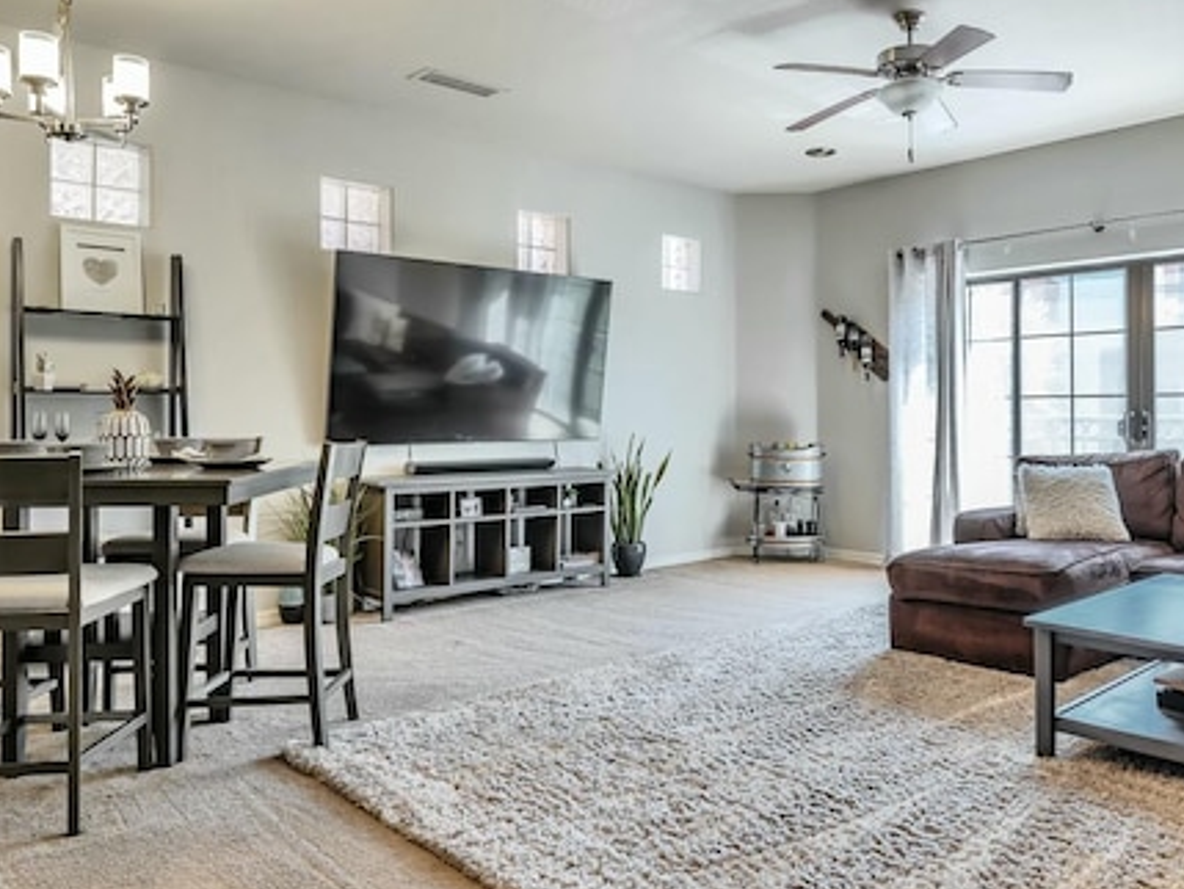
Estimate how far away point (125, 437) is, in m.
2.961
